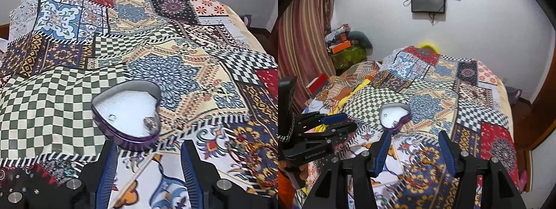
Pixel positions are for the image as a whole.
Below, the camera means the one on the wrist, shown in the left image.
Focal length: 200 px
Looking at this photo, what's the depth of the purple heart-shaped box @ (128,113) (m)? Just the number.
0.269
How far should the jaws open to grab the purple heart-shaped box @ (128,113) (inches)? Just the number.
3.4
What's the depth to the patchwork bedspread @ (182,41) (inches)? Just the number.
16.5
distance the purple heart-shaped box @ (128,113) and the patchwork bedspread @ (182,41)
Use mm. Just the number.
227
